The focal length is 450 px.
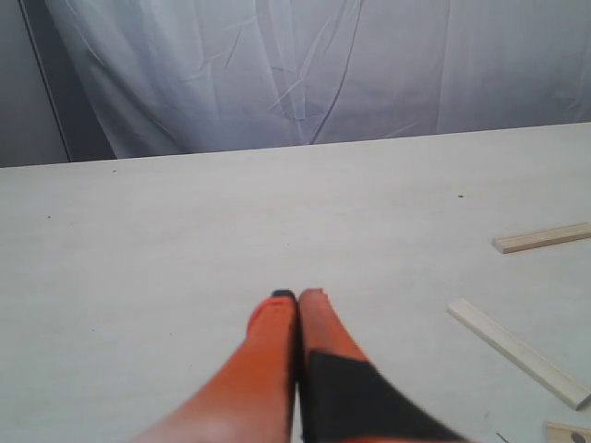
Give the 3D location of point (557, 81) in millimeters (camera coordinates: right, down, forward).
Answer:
(465, -211, 814)

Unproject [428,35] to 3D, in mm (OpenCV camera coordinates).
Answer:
(223, -274, 760)

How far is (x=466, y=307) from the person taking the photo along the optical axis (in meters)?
0.387

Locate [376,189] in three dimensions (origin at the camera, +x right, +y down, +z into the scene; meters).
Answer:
(0.103, -0.014, 0.571)

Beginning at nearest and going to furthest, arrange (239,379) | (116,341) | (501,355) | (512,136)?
1. (239,379)
2. (501,355)
3. (116,341)
4. (512,136)

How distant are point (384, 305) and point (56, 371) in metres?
0.264

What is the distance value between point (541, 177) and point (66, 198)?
60.1 cm

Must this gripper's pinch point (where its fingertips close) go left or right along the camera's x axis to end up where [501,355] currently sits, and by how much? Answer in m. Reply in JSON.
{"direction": "right", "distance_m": 0.154}

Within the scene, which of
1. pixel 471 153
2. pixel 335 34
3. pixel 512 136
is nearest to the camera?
pixel 471 153

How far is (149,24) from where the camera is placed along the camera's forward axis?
0.751 meters

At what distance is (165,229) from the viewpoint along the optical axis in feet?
1.670

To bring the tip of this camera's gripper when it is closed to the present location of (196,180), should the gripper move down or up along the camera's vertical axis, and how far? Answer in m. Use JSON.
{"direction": "up", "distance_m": 0.059}

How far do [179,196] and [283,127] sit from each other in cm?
31.4

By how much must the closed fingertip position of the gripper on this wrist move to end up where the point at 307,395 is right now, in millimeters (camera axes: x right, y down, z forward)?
(1, 7, -29)

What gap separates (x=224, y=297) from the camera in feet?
1.344

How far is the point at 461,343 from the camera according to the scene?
35.5 cm

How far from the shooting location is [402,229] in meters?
0.493

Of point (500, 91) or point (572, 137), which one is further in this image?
point (500, 91)

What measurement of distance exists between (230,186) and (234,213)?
0.069 metres

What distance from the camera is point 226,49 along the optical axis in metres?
0.759

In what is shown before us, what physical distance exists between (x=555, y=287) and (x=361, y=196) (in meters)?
0.228

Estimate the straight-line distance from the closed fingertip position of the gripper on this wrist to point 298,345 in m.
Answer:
0.020

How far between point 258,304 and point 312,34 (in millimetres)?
507

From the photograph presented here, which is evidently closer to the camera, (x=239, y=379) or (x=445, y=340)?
(x=239, y=379)

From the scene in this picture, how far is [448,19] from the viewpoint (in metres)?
0.749

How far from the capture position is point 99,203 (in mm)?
565
